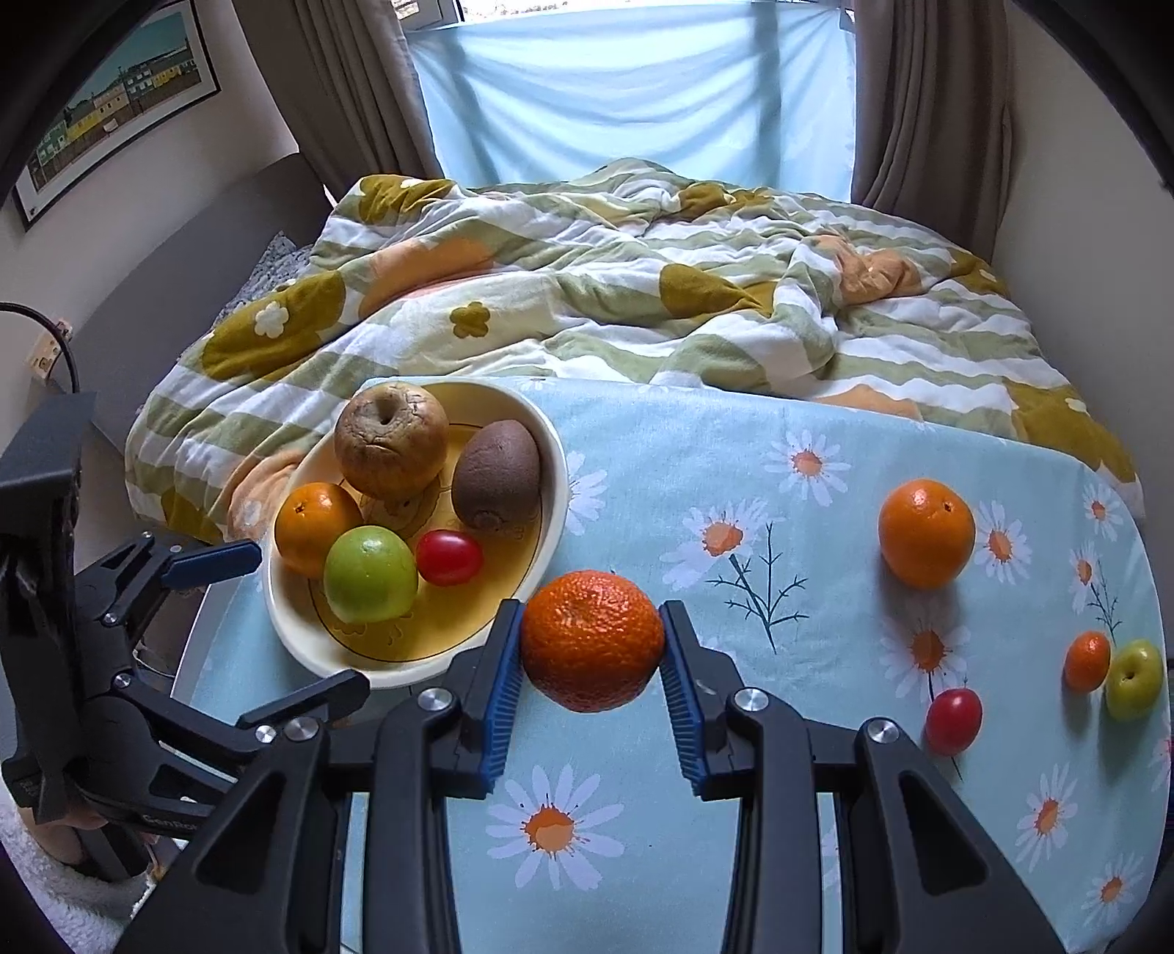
To be in the horizontal centre of the wrist-camera image, the small green apple at <368, 581> would need to be nudged to the right.
In camera directions, the small green apple at <368, 581> must be moved to the cherry tomato at <450, 558> by 3.4 cm to the right, 0.9 cm up and 2.6 cm forward.
